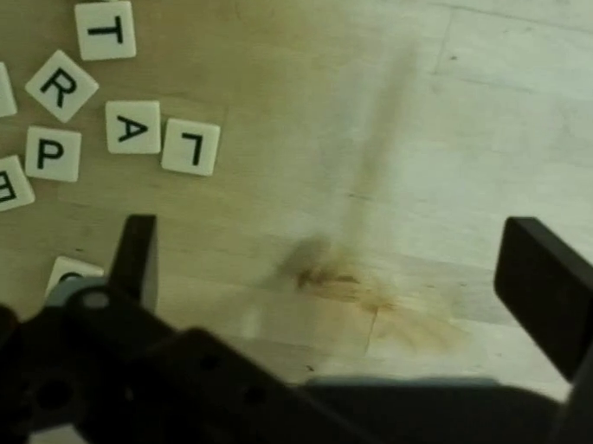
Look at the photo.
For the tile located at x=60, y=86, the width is 1.9 cm.
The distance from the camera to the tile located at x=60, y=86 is 21.8 cm.
